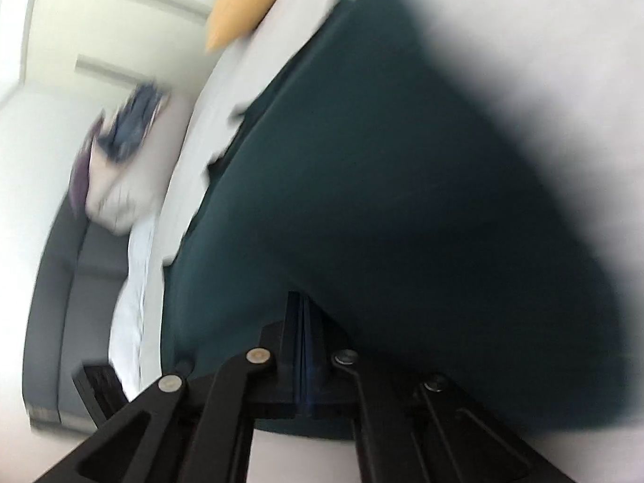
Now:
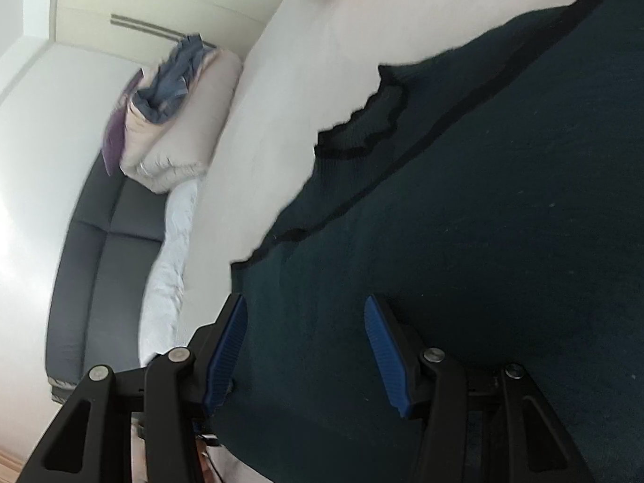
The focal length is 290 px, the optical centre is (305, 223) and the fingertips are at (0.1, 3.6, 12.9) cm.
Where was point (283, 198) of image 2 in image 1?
[195, 208]
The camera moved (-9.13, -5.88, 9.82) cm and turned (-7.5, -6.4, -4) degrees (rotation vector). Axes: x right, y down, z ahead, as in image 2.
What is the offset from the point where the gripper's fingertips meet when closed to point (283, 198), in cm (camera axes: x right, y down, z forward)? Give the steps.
Match in image 1: (195, 208)
Lens distortion: too large to triangulate
Estimated depth ≈ 37.3 cm
Right of the camera = (x - centre x) · depth / focal length = (283 - 305) · 37.3 / 290 = -2.8 cm
Down from the camera = (y - centre y) · depth / focal length = (198 - 223) · 37.3 / 290 = -3.2 cm
From the fingertips = (right, down, depth) - fingertips = (-2.8, -3.2, 37.3) - (0.1, 3.6, 12.9) = (-2.9, -6.8, 24.4) cm
Would the fingertips close on that exact spot? no
